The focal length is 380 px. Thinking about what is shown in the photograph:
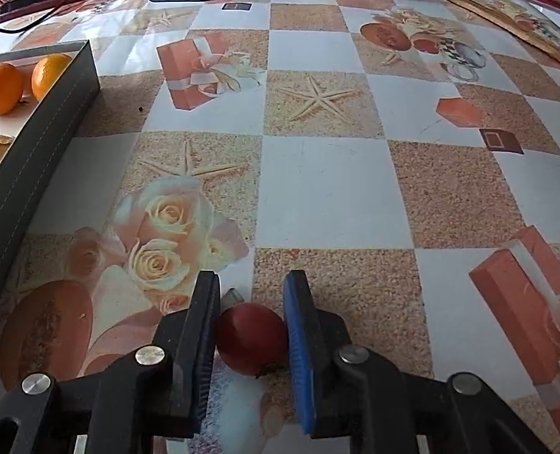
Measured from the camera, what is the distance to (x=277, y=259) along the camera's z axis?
0.141 m

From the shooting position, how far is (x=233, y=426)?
0.103m

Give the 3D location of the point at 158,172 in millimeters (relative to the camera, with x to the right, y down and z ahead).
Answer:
(-55, -25, 165)

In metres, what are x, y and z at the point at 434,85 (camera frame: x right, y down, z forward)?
(0.104, -0.091, 0.222)

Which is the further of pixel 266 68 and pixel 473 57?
pixel 473 57

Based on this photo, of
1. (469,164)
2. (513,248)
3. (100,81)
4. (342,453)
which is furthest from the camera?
(100,81)

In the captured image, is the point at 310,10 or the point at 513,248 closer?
the point at 513,248

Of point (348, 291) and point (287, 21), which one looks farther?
point (287, 21)

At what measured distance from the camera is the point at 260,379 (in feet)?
0.372

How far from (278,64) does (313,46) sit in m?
0.039

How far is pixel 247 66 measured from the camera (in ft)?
0.741

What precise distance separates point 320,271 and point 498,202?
0.099 metres

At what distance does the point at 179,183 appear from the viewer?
0.161 meters

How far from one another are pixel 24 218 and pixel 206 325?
10.9 cm

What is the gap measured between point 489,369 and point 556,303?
0.049 meters

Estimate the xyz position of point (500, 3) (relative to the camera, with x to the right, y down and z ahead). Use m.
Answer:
(0.294, -0.276, 0.361)

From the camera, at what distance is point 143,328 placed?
0.121m

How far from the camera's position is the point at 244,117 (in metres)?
0.192

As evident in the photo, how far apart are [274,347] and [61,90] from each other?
0.162m

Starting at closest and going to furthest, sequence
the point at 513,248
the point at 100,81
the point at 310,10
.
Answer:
the point at 513,248 → the point at 100,81 → the point at 310,10

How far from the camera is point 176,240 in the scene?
144 mm

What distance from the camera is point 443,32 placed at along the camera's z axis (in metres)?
0.280

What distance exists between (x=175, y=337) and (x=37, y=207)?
11.3 cm
